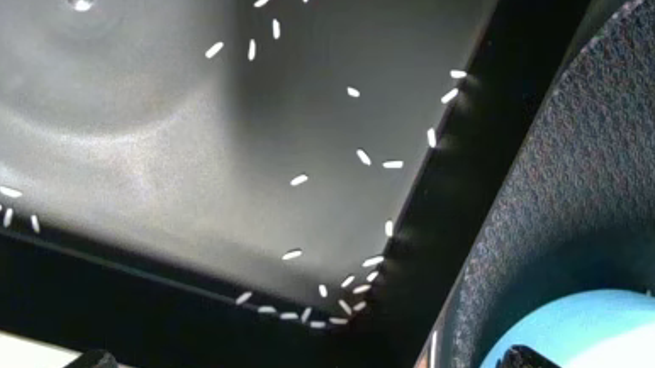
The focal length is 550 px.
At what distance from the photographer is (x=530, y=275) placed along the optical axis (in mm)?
216

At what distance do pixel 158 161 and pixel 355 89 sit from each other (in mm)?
80

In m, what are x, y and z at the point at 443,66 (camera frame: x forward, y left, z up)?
(0.211, -0.044, 0.045)

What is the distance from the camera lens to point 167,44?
0.197 m

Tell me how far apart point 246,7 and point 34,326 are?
0.129 m

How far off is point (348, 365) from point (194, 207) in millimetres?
87

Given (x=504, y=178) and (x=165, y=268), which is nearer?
(x=504, y=178)

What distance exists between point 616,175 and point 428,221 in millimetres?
72

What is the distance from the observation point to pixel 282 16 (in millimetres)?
199

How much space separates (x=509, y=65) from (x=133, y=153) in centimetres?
14.0

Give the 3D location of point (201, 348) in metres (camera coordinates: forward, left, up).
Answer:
(0.195, 0.045, -0.059)

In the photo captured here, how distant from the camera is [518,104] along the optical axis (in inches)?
7.20

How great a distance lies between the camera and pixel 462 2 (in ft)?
0.674

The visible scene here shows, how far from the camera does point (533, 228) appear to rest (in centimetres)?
21.0

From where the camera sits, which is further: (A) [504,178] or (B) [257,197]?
(B) [257,197]

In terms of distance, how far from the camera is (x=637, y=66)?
0.654ft

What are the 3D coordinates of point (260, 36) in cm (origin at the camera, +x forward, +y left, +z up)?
(20.0, 2.5, 5.4)

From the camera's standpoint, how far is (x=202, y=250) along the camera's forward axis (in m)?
0.219

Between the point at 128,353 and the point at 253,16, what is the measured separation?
0.407ft

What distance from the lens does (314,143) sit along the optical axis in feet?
0.700

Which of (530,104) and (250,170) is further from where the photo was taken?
(250,170)
